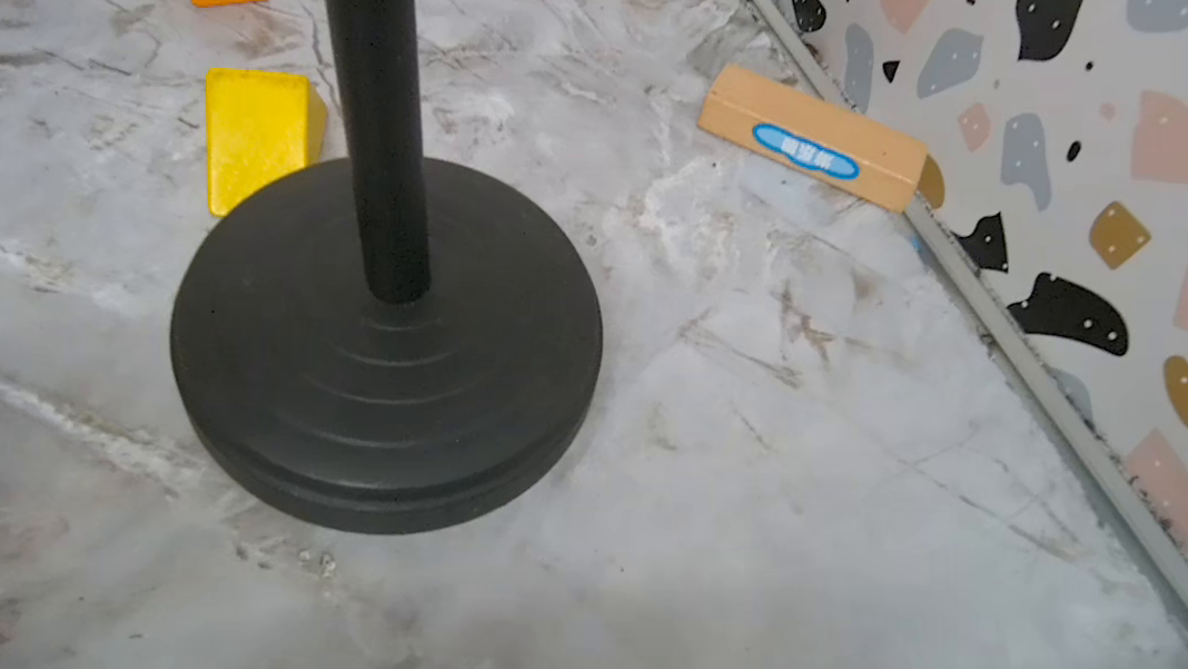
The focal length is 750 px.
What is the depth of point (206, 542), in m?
0.173
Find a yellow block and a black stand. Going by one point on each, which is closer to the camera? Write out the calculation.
Yellow block: at (264, 107), depth ≈ 22.9 cm
Black stand: at (390, 344), depth ≈ 18.7 cm
Comparison: 18.7 < 22.9
Answer: black stand
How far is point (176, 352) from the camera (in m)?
0.183
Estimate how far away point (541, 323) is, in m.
0.203
